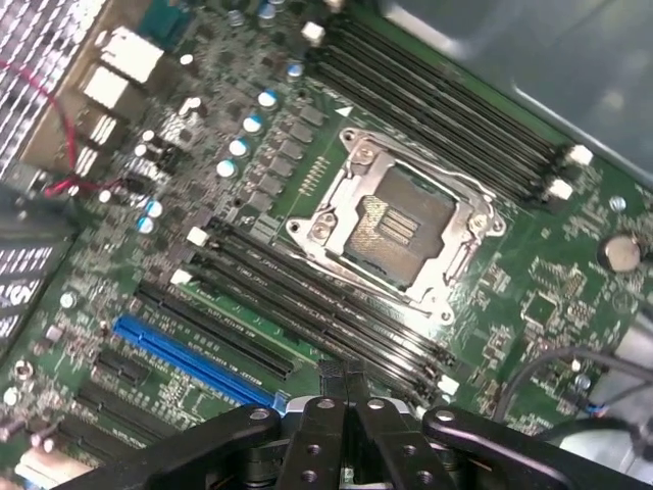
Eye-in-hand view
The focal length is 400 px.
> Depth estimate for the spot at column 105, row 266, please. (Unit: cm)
20.9 cm
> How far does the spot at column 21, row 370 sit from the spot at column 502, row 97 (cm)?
29.4 cm
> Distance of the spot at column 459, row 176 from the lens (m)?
0.209 m
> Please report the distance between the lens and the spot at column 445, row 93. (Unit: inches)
8.4 in
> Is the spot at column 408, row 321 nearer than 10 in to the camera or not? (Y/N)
Y
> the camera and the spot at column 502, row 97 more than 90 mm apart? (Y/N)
Y
